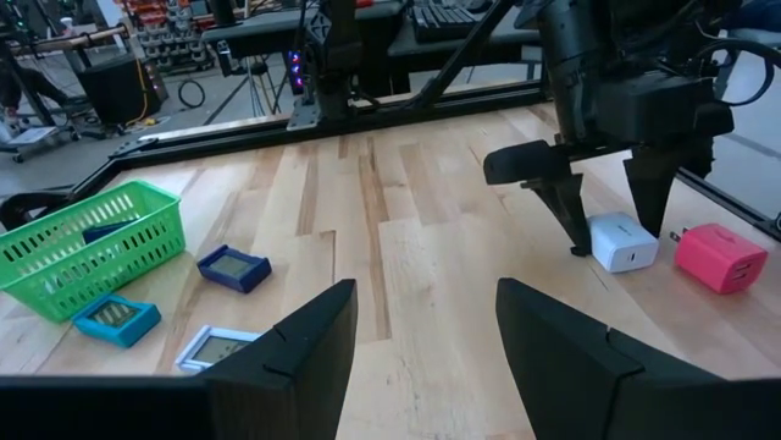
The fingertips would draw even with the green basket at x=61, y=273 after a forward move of 19.4 cm.
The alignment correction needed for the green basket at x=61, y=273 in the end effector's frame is 28.7 cm to the left and 9.4 cm down.
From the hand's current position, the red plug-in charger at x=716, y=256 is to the right.
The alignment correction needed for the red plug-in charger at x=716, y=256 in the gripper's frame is 21.0 cm to the right and 5.7 cm down.
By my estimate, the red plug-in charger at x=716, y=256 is 26.7 cm from the camera.
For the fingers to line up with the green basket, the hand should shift 28.7 cm to the left.
